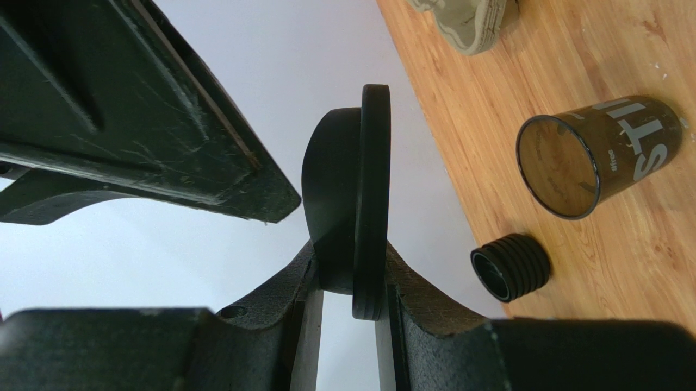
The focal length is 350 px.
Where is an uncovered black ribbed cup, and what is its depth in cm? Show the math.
Pixel: (511, 264)
Endpoints: (480, 280), (545, 251)
Apparent size = sqrt((545 - 480)^2 + (280 - 251)^2) = 71 px
True size: about 10.7 cm
Depth = focal length * true size / apparent size = 350 * 10.7 / 71 = 52.7 cm
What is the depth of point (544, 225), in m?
0.486
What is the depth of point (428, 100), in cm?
70.9
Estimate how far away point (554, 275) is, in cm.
50.8
